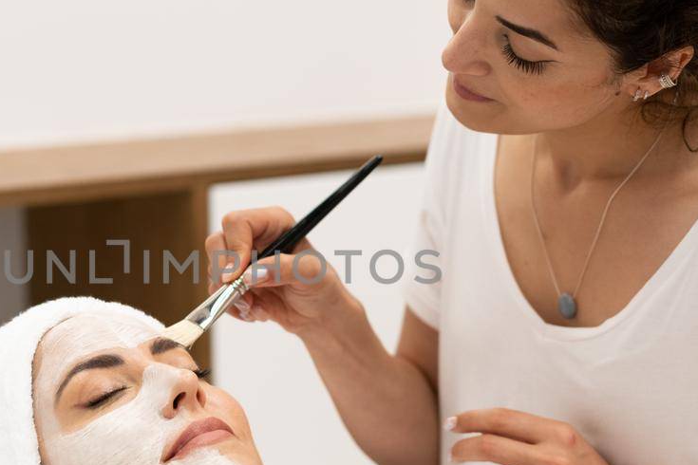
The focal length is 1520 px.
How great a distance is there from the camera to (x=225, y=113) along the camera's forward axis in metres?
2.36

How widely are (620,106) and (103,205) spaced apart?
37.3 inches

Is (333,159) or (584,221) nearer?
(584,221)

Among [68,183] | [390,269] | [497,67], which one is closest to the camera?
[497,67]

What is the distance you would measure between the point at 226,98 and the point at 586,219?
3.45 feet

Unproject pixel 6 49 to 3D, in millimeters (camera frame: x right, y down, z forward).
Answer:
(-490, -262, 2149)

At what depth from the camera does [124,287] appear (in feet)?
6.95

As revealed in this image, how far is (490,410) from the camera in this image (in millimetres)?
1289

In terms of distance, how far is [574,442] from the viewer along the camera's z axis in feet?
4.24

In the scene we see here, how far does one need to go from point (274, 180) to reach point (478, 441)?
83 centimetres

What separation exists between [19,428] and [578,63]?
56 centimetres

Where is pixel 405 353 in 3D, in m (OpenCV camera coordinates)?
(0.06, 0.13, 1.64)

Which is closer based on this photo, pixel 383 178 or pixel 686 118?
pixel 686 118

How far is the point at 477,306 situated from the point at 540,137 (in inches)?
6.9

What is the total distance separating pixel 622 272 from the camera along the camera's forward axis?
1.37m

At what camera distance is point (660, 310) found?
1330mm

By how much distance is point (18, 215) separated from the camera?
2.22m

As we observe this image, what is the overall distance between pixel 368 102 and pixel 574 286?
1135mm

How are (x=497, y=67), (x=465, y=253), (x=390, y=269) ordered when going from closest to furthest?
(x=497, y=67) → (x=465, y=253) → (x=390, y=269)

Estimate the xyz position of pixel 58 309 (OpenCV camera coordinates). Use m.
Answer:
(-0.26, 0.07, 1.37)

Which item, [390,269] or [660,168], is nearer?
[660,168]

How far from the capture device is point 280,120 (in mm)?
2421

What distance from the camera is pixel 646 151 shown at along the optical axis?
54.2 inches
